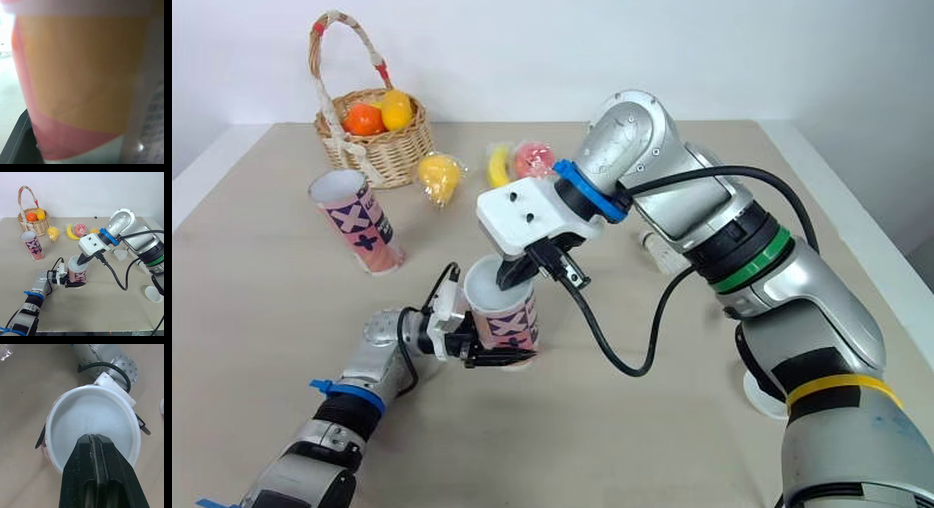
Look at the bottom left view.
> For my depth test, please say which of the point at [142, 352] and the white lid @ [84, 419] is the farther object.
point at [142, 352]
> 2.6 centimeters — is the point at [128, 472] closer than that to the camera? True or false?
false
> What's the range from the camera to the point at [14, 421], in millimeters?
201
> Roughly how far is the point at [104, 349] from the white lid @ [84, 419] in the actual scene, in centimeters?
14.7
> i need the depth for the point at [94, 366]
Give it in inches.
7.5
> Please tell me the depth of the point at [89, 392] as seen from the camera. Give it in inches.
3.8
